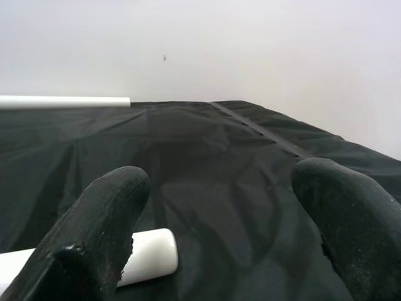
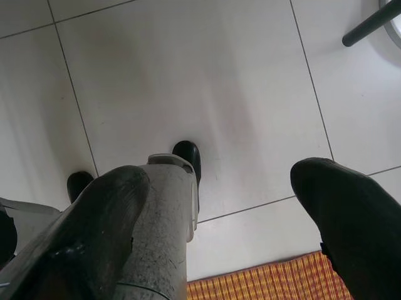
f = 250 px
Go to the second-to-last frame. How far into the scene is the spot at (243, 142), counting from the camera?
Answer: approximately 35.9 cm
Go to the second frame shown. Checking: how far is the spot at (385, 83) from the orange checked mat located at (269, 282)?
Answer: approximately 54.1 cm
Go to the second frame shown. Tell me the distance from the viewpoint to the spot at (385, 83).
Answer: approximately 59.3 cm
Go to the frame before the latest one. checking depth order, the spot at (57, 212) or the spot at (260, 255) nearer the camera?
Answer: the spot at (260, 255)
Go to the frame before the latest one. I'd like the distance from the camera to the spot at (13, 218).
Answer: approximately 17.3 cm
